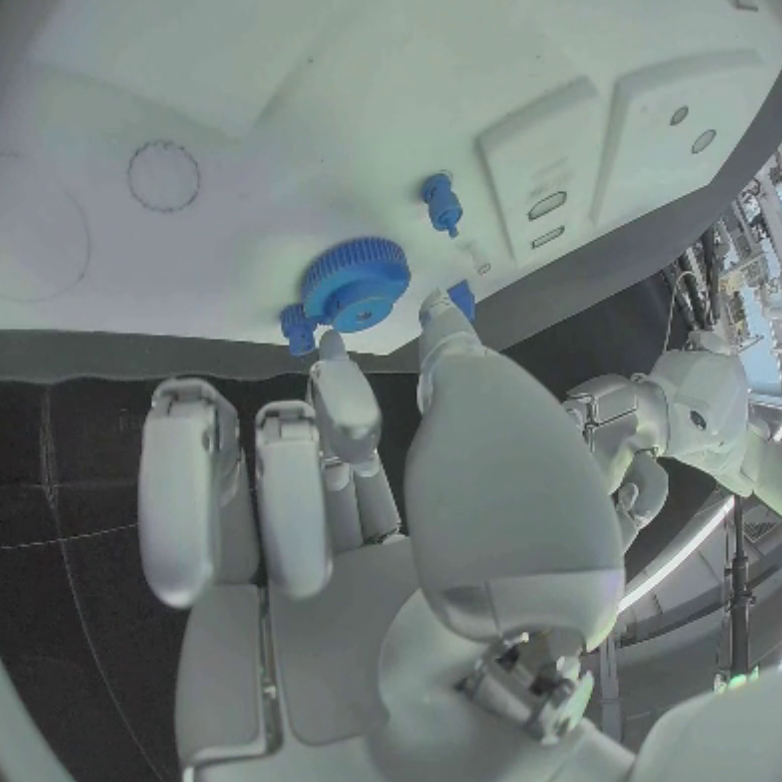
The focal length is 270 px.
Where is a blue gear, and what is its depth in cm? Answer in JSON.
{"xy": [356, 284], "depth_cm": 12.7}
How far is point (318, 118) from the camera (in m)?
0.062
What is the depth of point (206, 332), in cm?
13.2
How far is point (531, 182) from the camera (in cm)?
10.8
